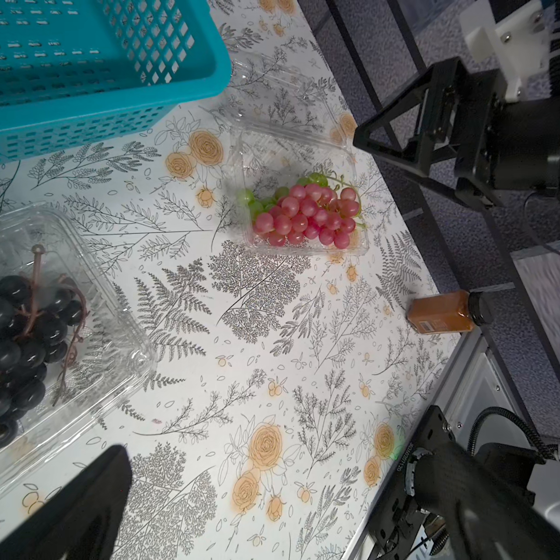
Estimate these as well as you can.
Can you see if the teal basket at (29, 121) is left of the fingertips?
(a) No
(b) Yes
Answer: b
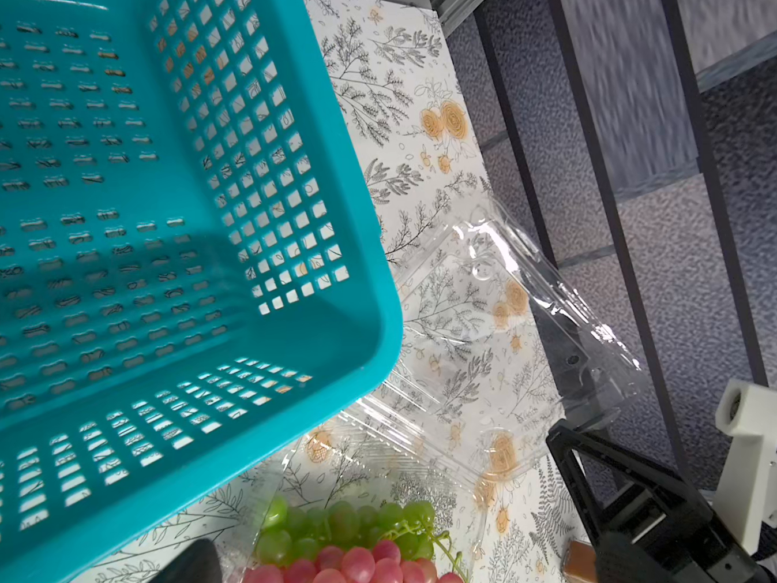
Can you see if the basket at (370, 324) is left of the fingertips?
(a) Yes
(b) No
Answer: a
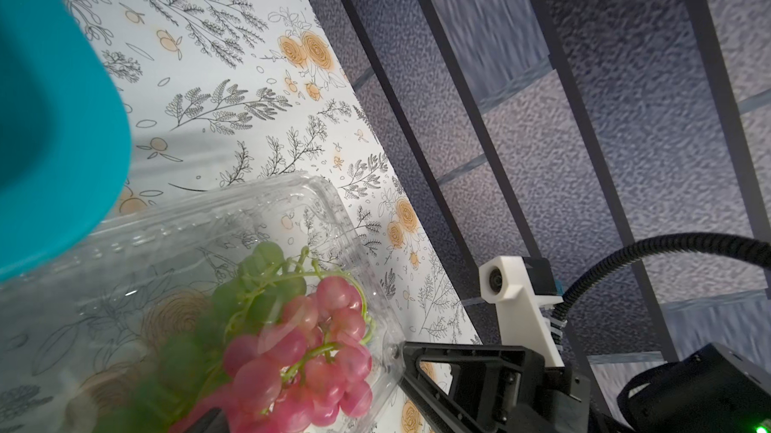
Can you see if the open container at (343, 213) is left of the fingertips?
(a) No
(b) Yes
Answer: b
